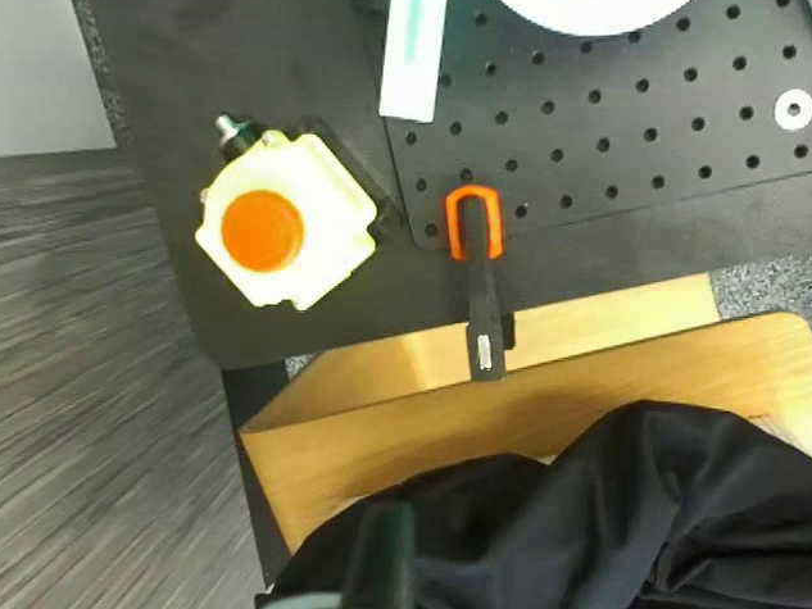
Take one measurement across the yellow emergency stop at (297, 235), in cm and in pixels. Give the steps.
Physical span ≈ 8.3 cm
Endpoints: (231, 159), (338, 283)
Apparent span = √((338 - 231)² + (283 - 159)²) = 164 px
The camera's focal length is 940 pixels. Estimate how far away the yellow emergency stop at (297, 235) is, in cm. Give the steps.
Distance from the camera = focal length · physical span / apparent span = 940 · 8.3 / 164 = 47.6 cm
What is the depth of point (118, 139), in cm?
95.7
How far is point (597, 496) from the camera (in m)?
0.517
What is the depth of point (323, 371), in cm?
99.2
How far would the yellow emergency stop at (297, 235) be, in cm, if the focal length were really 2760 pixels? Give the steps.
Distance from the camera = focal length · physical span / apparent span = 2760 · 8.3 / 164 = 139.7 cm
